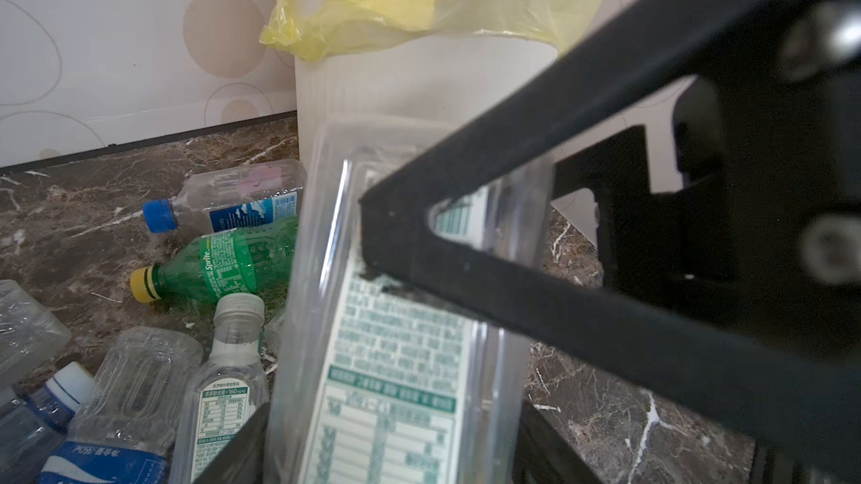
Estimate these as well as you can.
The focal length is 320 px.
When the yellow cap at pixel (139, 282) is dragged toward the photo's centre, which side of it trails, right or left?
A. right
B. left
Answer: B
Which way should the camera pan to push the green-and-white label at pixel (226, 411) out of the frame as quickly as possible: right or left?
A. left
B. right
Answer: B
